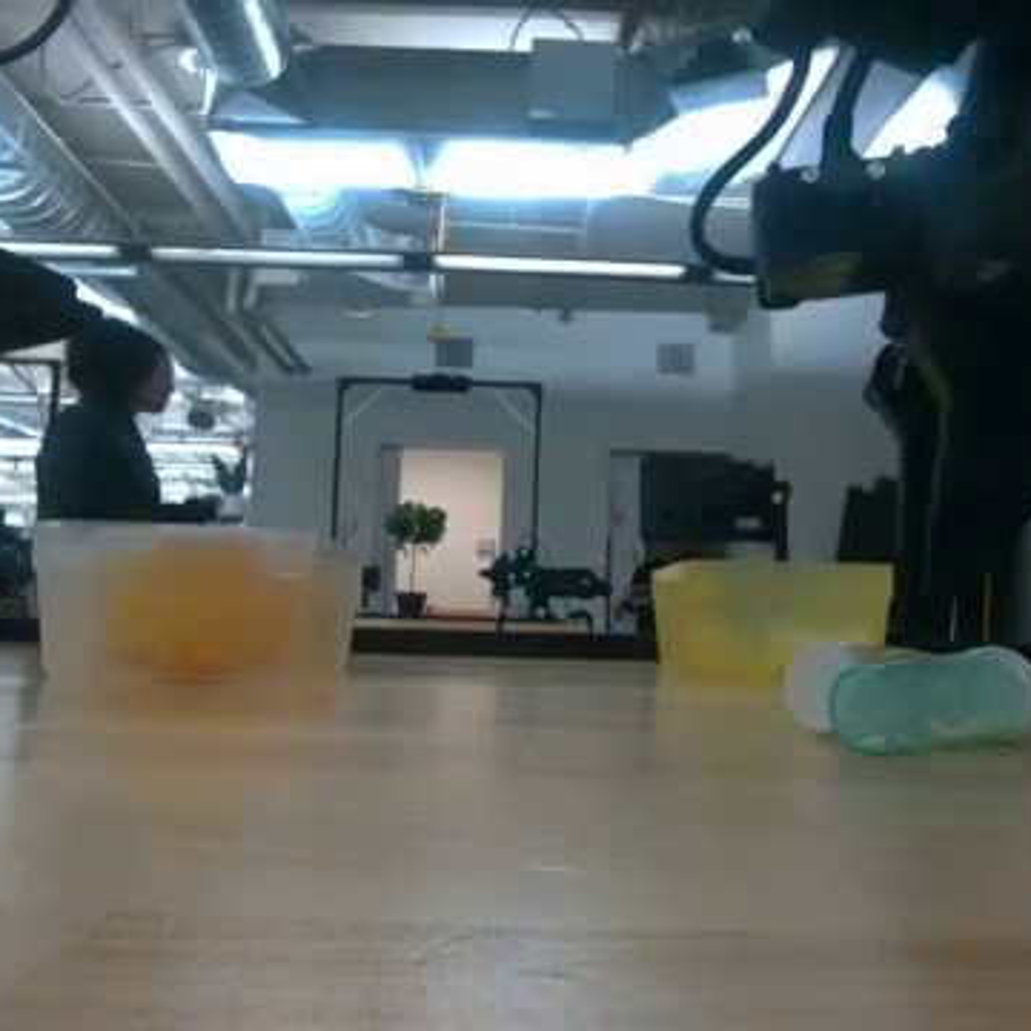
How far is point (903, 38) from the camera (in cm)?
28.0
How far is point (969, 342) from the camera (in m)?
0.25
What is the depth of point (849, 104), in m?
0.27
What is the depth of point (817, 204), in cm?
27.0
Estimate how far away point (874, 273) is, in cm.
31.1
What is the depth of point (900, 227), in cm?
28.2
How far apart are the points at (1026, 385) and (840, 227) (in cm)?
7.3
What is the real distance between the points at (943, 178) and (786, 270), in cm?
5.1
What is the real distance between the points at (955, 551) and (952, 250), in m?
0.09
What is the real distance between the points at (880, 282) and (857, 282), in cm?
0.9
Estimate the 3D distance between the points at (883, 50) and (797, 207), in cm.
6.0
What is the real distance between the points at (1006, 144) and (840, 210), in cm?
5.5
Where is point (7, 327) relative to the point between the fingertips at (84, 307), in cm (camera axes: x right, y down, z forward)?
-4.0, 0.6, 1.3
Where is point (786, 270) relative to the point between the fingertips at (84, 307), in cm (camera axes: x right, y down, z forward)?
26.9, 0.8, -9.1
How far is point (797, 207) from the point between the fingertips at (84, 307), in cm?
28.9
